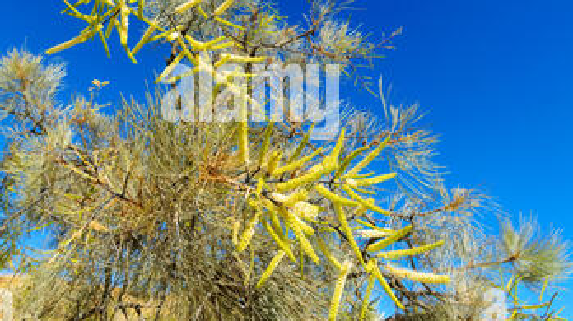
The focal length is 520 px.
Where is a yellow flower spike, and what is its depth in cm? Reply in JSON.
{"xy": [341, 218], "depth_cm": 83.4}
